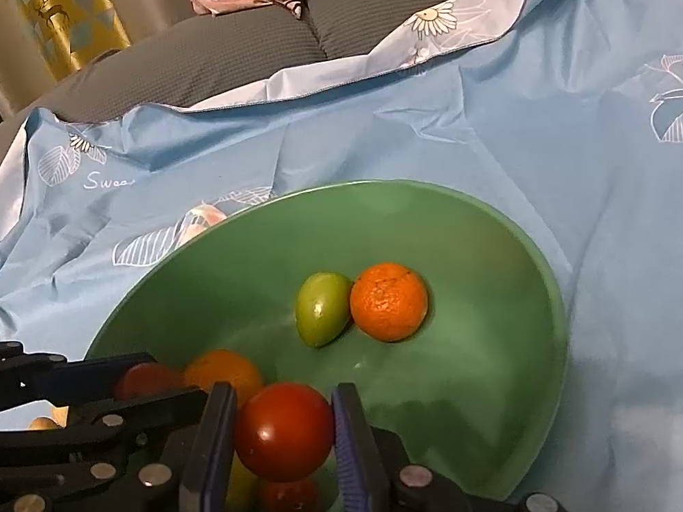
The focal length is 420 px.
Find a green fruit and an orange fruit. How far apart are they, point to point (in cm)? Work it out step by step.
Green fruit: at (324, 295), depth ≈ 23.4 cm
Orange fruit: at (389, 297), depth ≈ 21.2 cm
Offset across the image ≈ 3.1 cm
Depth offset = 23.4 - 21.2 = 2.2 cm
Straight-line distance = √(offset across the image² + depth offset²) = √(3.1² + 2.2²) = 3.8 cm
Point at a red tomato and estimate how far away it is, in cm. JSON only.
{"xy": [286, 428], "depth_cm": 10.5}
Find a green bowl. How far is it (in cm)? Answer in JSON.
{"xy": [469, 394], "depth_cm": 18.2}
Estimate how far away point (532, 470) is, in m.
0.142
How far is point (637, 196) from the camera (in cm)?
22.3
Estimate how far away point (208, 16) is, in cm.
56.5
